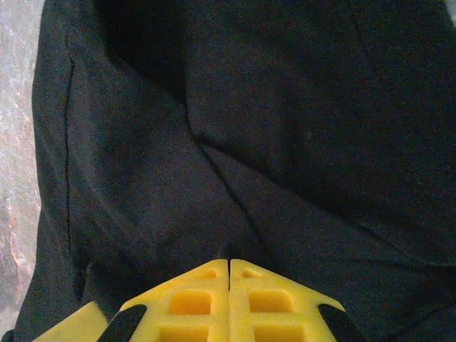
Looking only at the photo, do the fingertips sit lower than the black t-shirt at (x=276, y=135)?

Yes.

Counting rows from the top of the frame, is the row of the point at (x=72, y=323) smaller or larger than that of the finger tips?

Larger.

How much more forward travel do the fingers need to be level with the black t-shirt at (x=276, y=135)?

Around 3.8cm.

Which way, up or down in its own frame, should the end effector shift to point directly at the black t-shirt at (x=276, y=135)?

Up.

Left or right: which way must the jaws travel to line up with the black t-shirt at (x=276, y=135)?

Right.

